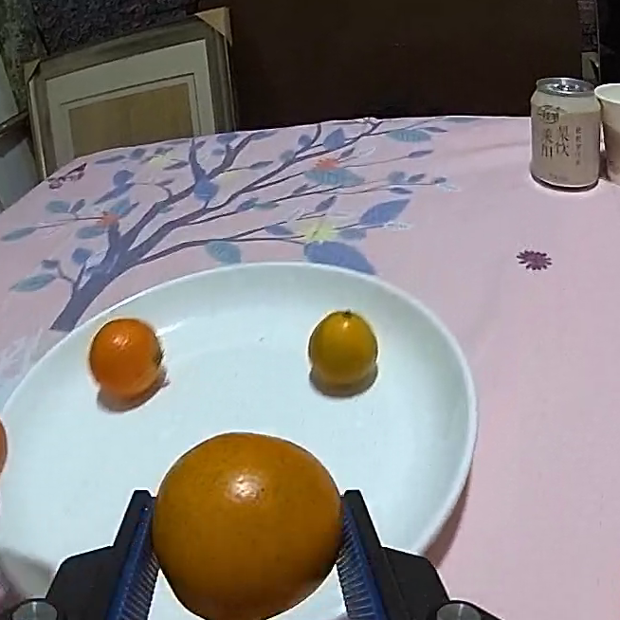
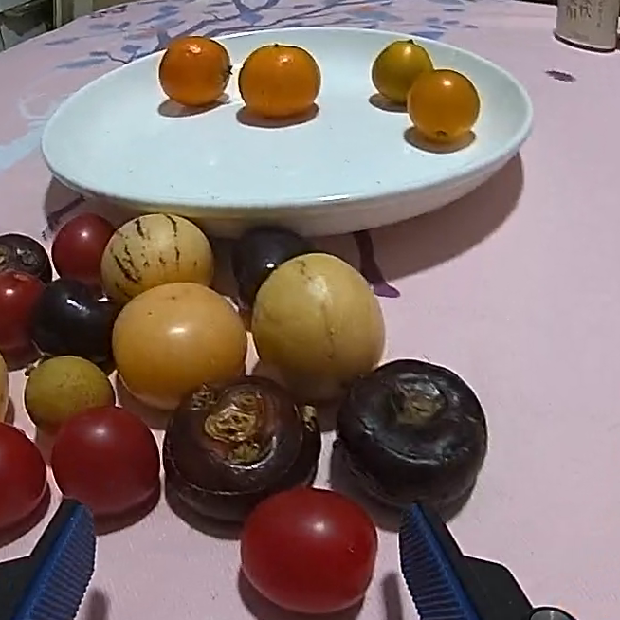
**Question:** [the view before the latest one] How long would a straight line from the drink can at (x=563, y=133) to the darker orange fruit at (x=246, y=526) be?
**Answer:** 46.7 cm

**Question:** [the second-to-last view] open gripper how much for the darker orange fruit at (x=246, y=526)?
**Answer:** 3.7 cm

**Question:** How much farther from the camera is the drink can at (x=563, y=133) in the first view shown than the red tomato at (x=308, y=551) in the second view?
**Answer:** 29.7 cm

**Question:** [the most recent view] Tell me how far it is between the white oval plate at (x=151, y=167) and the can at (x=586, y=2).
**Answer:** 45.8 cm

